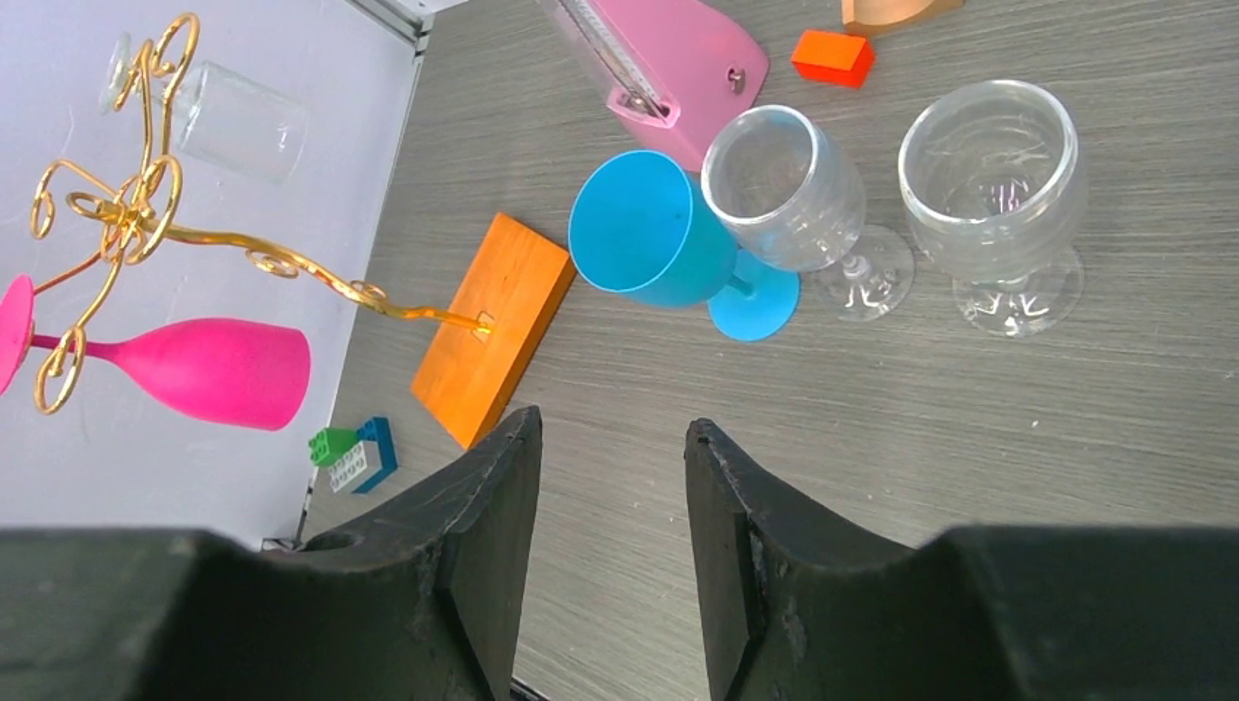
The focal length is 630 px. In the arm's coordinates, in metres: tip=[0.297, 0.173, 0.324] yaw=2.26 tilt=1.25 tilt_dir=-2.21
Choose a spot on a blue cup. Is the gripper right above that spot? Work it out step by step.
Blue cup: at (652, 244)
Going straight down, the gripper lands at: (911, 496)
Gap right in the image ≈ -0.118 m
Gap up in the image ≈ 0.159 m
Image right, in the arm's axes = (cos(yaw), sin(yaw)) = (cos(2.26), sin(2.26)) = (-0.636, 0.772)
Image up, in the arm's axes = (-sin(yaw), cos(yaw)) = (-0.772, -0.636)
Move = gap right × image right + gap up × image up = -0.118 × (-0.636, 0.772) + 0.159 × (-0.772, -0.636) = (-0.048, -0.192) m
New position = tip + move = (0.297, 0.173) + (-0.048, -0.192) = (0.249, -0.019) m
Length of the move = √((-0.048)² + (-0.192)²) = 0.198 m
Lined up (within 0.02 m)? 0.198 ≥ 0.02, so no
